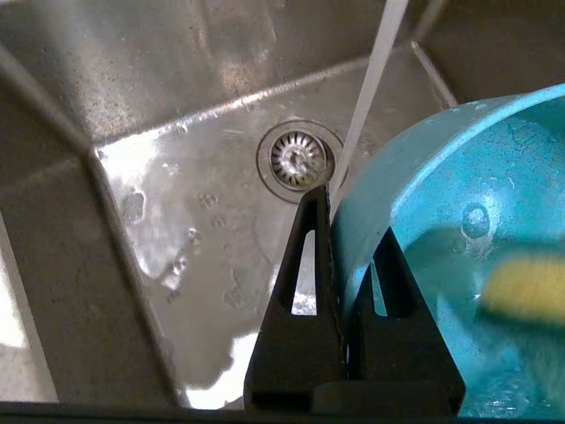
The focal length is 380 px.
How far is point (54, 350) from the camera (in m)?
0.215
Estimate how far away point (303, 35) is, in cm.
42.5
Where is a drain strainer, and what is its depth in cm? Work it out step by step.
Pixel: (300, 146)
Edge pixels: (262, 180), (332, 132)
Span in pixels = √((332 − 262)² + (180 − 132)²) = 85 px
Real span ≈ 11.0 cm
Distance from the camera = focal length × real span ÷ span in pixels = 380 × 11.0 ÷ 85 = 49.2 cm
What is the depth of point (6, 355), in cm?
18.9
